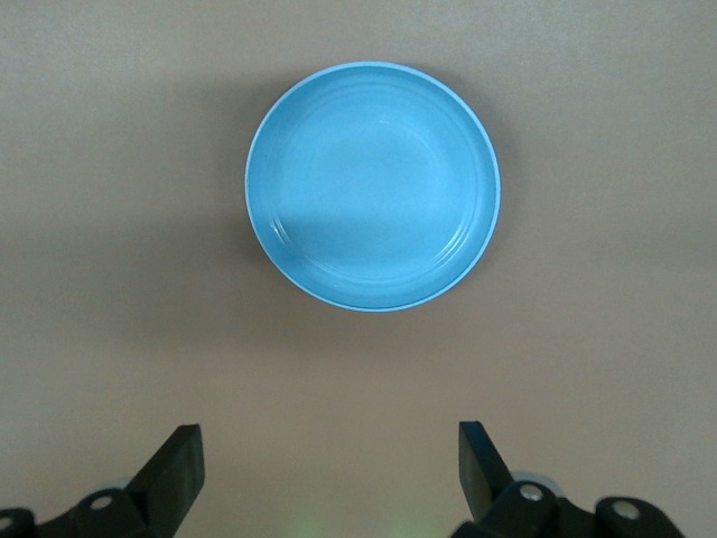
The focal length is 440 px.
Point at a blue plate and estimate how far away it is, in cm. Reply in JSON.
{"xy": [374, 179], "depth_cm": 34.8}
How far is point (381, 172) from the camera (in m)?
0.345
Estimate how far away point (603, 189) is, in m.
0.333
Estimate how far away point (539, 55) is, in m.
0.300
